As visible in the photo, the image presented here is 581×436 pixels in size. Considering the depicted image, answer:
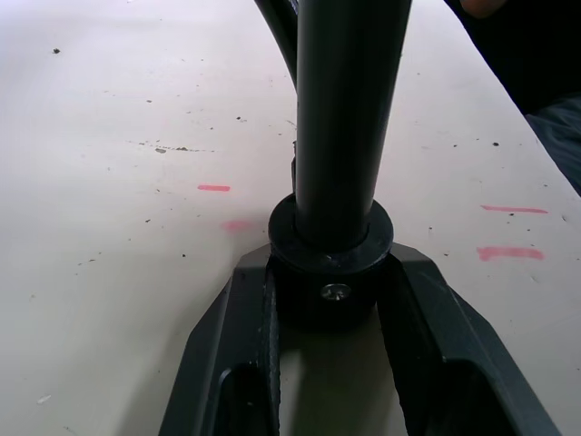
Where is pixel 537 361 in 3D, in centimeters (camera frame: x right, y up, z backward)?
(5.9, -3.4, -8.5)

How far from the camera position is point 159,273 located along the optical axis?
0.10 m

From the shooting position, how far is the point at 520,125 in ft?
0.50

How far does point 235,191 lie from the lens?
0.395 feet

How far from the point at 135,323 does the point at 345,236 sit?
5.6 centimetres

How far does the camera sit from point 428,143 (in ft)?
0.47

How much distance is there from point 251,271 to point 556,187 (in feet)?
0.39

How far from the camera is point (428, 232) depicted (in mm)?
111

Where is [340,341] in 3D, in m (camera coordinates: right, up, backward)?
(0.012, -0.030, -0.088)

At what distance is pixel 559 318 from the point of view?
0.306 feet

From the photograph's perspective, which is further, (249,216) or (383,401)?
(249,216)

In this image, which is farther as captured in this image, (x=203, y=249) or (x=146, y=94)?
(x=146, y=94)

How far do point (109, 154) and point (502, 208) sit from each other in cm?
13.9

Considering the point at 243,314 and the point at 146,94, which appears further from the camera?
the point at 146,94

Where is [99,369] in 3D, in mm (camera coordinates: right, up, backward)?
(-44, -35, -82)

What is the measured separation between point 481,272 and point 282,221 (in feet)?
0.20

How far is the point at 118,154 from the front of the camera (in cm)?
13.1

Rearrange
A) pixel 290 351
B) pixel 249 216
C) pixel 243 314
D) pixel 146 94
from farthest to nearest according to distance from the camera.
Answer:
pixel 146 94 > pixel 249 216 > pixel 290 351 > pixel 243 314

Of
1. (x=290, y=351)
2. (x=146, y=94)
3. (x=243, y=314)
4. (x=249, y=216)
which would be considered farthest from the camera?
(x=146, y=94)

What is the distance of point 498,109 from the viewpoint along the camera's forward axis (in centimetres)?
16.1

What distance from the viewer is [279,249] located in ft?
0.25

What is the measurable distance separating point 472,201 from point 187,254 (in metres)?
0.09

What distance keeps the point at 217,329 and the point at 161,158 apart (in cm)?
8.5
